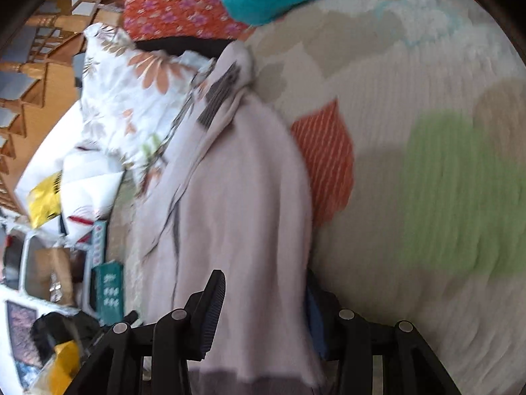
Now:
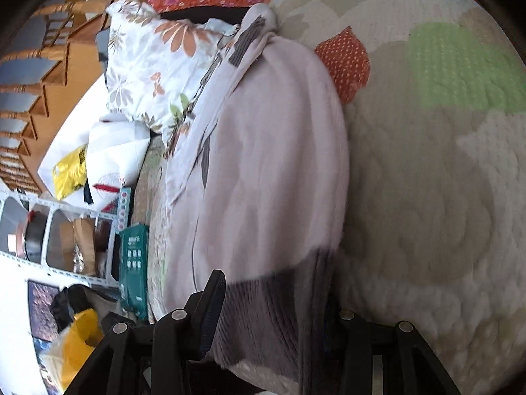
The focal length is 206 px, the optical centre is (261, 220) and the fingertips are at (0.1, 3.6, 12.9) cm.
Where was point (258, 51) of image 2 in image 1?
[229, 117]
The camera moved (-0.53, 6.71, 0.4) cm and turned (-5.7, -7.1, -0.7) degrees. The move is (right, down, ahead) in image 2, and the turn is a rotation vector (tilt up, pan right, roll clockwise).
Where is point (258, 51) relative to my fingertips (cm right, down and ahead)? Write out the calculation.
In image 1: (229, 117)
Lens distortion: too large to triangulate
Depth ≈ 17.5 cm
Right of the camera ≈ -0.4 cm
Down from the camera ≈ -19.1 cm
From the fingertips = (right, down, depth) - fingertips = (-0.4, -19.1, 17.5) - (0.1, 3.6, 12.9) = (-0.5, -22.7, 4.6) cm
Between the fingers? no
